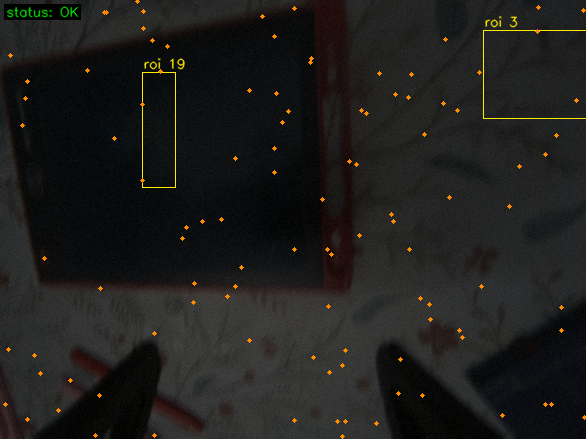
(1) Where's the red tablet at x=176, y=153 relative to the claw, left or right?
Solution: Left, that's it.
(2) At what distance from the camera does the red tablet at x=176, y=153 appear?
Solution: The camera is 0.149 m from the red tablet at x=176, y=153.
